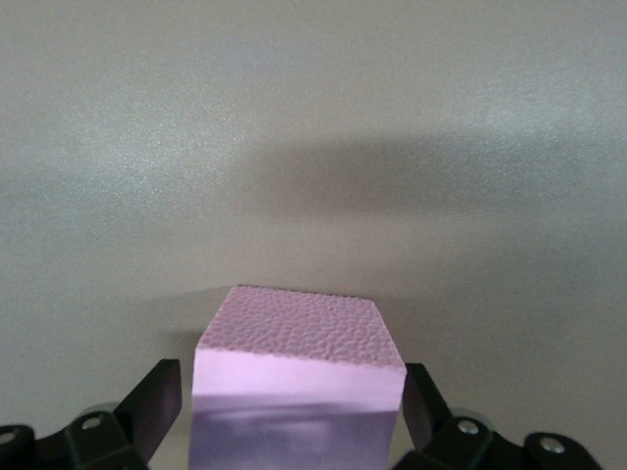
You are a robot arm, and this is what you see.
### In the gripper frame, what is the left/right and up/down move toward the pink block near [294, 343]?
right: 0.004 m, then up: 0.035 m

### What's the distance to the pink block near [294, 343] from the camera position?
0.115 m

